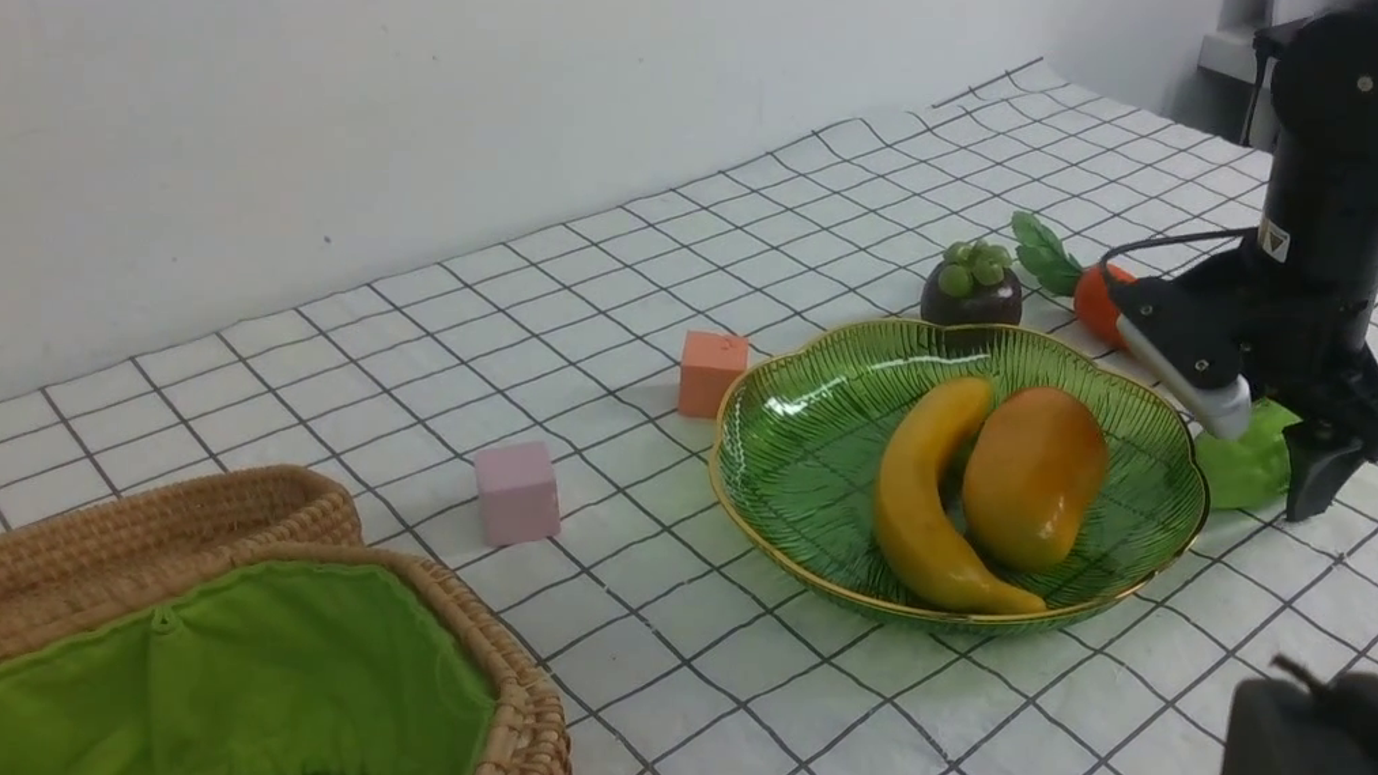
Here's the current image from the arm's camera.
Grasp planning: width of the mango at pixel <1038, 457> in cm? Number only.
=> 6.3
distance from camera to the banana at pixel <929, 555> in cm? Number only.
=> 56.4
